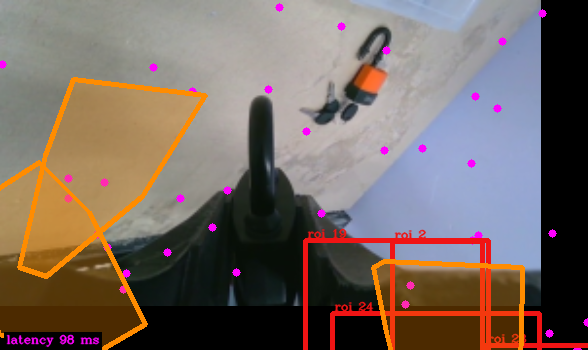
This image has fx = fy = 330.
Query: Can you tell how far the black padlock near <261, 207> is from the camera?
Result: Its depth is about 0.110m.
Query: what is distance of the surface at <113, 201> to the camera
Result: Roughly 0.286m from the viewpoint.
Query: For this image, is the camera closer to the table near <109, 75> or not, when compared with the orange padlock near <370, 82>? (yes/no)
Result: yes
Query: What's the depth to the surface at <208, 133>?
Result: About 0.294m.
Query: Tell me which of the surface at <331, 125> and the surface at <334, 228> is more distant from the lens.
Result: The more distant is the surface at <331, 125>.
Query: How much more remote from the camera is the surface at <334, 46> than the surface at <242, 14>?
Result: by 0.083m
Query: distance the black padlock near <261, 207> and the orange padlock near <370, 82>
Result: The distance is about 0.292m.
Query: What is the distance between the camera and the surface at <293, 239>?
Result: Approximately 0.089m.
